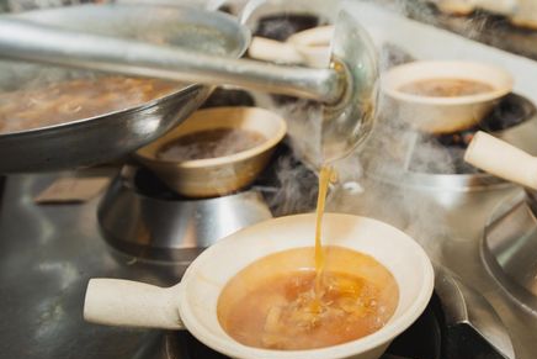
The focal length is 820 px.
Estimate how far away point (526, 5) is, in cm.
118.6
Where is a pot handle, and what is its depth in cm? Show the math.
Pixel: (132, 304)
Endpoints: (85, 299), (179, 310)
Size in pixels = √((179 - 85)² + (310 - 299)²) = 95 px
Physical size ≈ 7.4 cm
Depth = focal length · physical size / size in pixels = 820 · 7.4 / 95 = 63.9 cm
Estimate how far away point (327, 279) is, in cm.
71.1
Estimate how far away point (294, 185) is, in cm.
91.3
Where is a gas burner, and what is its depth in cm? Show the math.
Pixel: (196, 220)
Endpoints: (100, 227), (314, 188)
Size in pixels = √((314 - 100)² + (227 - 188)²) = 218 px
Physical size ≈ 23.3 cm
Depth = focal length · physical size / size in pixels = 820 · 23.3 / 218 = 87.6 cm
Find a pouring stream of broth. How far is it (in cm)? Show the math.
Pixel: (320, 207)
Endpoints: (315, 299), (325, 165)
Size in pixels = √((325 - 315)² + (299 - 165)²) = 134 px
Physical size ≈ 11.4 cm
Depth = focal length · physical size / size in pixels = 820 · 11.4 / 134 = 69.8 cm
